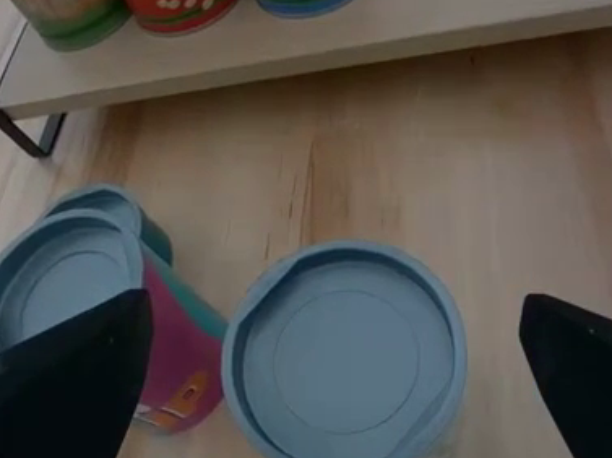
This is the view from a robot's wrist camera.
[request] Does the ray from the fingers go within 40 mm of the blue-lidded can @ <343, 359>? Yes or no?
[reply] Yes.
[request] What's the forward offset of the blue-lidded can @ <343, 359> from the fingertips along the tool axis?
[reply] 25 mm.
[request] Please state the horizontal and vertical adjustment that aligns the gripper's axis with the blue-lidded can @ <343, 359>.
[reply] Right by 1 mm, down by 26 mm.
